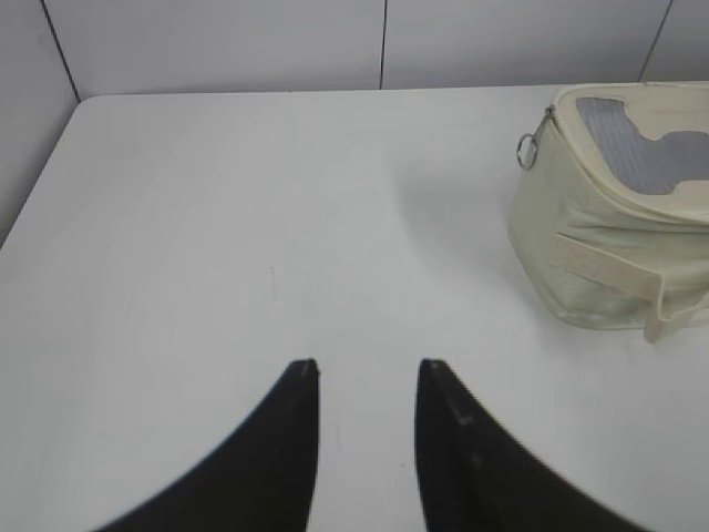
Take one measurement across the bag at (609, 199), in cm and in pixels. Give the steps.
Actual size ≈ 20.4 cm
Edges: (609, 85), (609, 328)
Apparent size = 328 - 85 = 243 px
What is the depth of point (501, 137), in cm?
65.9
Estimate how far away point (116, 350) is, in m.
0.447
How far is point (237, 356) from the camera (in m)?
0.445
